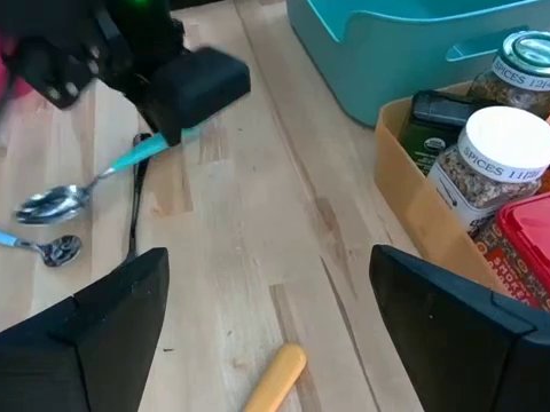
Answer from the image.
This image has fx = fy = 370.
| the teal handle @ (141, 151) observed depth | 12in |
| camera-to-point (444, 389) distance | 3in |
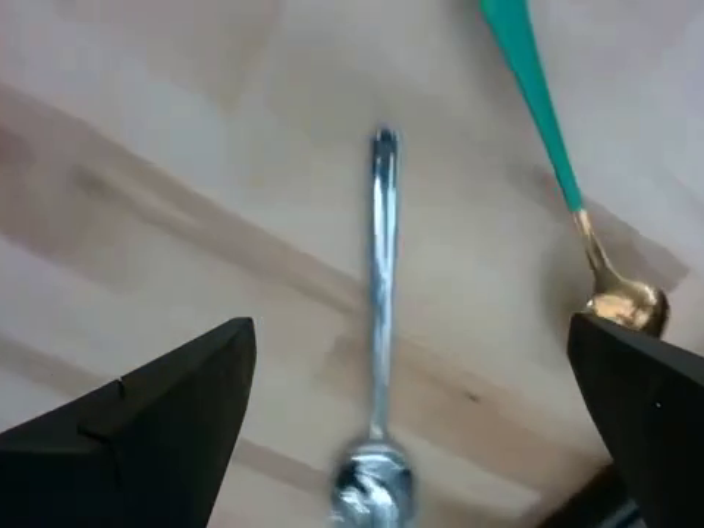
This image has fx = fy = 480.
| the gold bowl @ (627, 304) observed depth | 7in |
| camera-to-silver spoon @ (380, 307) distance | 8in |
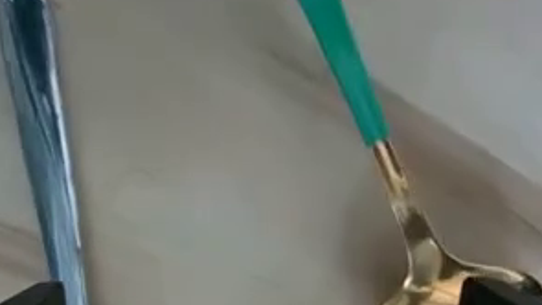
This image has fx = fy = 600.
| the silver spoon @ (57, 234) observed depth | 6in |
| camera-to-point (217, 245) distance | 6in |
